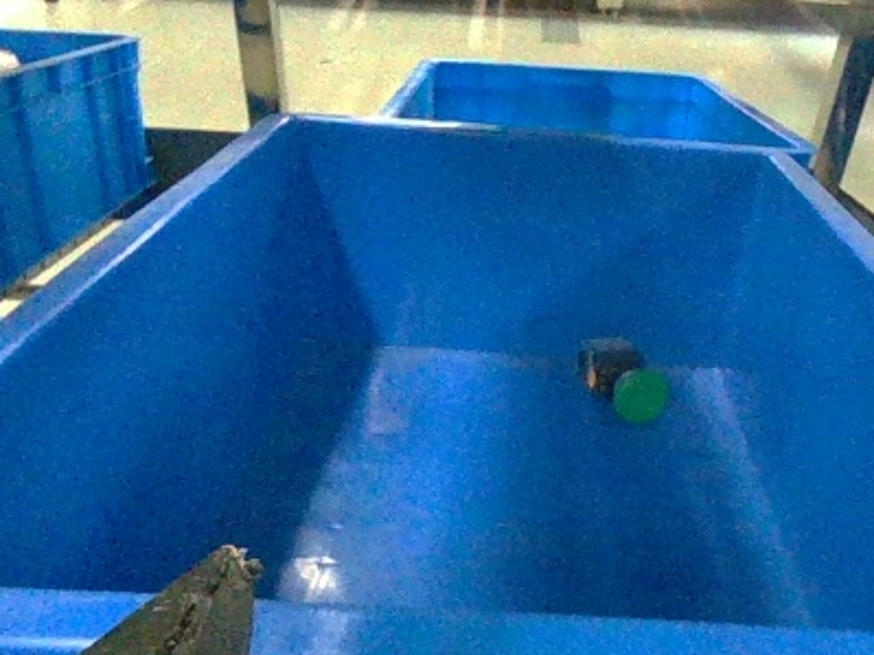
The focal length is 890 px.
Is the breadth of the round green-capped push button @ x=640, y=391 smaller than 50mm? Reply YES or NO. YES.
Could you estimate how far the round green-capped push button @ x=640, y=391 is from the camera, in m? Around 0.598m.
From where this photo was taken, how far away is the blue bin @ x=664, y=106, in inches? Around 39.3in.
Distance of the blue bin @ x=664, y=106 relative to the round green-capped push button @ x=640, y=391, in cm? Around 52.1cm.
